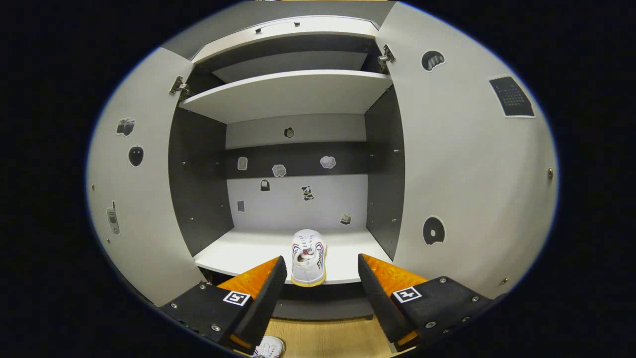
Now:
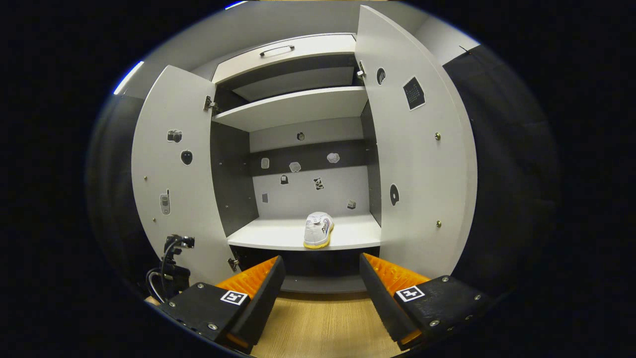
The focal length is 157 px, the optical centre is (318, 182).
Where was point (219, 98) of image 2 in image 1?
[194, 80]
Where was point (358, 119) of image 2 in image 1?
[362, 116]
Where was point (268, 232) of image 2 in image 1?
[244, 251]
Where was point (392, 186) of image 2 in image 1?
[432, 219]
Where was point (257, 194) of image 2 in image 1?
[231, 200]
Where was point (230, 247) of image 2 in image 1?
[199, 269]
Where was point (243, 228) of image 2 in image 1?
[214, 244]
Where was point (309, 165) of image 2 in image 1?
[297, 170]
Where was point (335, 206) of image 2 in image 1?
[325, 220]
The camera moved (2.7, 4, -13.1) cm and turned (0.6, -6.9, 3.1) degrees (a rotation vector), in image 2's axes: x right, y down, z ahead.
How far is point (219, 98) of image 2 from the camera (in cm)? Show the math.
Same point in image 1: (194, 80)
Lens distortion: too large to triangulate
Depth ≈ 42.5 cm
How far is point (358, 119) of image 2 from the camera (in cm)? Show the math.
Same point in image 1: (362, 116)
Lens distortion: too large to triangulate
Depth ≈ 61.4 cm
